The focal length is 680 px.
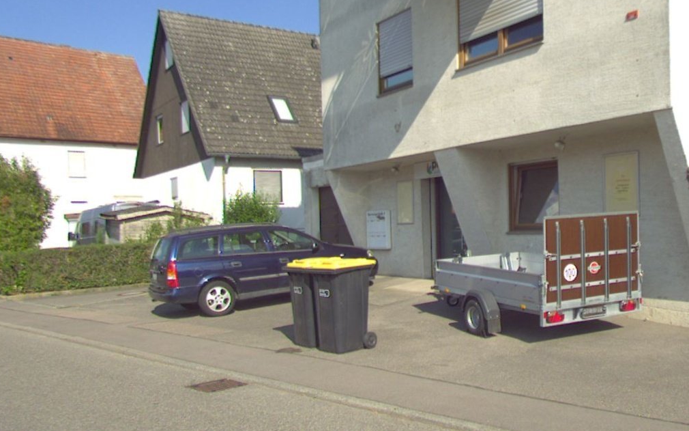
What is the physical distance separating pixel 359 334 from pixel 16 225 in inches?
658

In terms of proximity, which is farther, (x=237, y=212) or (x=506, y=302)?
(x=237, y=212)

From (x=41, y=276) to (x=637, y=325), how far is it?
52.0 ft

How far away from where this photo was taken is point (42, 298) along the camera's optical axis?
62.4ft

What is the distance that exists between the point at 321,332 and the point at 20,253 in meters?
13.4

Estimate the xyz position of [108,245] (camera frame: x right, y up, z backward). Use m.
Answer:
(-7.85, -1.00, -24.23)

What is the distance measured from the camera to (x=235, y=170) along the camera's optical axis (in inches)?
977

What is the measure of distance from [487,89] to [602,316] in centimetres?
398

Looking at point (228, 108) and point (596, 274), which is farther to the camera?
point (228, 108)

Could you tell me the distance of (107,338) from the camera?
418 inches

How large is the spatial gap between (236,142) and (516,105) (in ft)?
54.2

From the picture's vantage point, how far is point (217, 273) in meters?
11.9

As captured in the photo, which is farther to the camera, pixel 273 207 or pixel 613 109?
pixel 273 207

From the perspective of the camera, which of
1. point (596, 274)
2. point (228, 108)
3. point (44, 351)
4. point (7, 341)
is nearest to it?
point (596, 274)

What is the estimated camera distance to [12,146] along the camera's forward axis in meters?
38.2

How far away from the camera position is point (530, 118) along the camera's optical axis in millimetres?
9467

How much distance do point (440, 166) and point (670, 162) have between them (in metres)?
4.44

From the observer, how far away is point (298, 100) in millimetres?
28221

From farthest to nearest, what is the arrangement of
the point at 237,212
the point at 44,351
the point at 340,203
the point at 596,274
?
1. the point at 237,212
2. the point at 340,203
3. the point at 44,351
4. the point at 596,274

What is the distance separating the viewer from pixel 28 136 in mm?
38400

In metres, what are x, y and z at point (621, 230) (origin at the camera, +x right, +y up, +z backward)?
(3.44, -0.18, -8.07)

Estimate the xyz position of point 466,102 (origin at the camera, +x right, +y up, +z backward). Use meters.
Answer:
(1.95, 1.75, -10.70)

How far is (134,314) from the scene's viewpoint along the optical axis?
44.3 feet
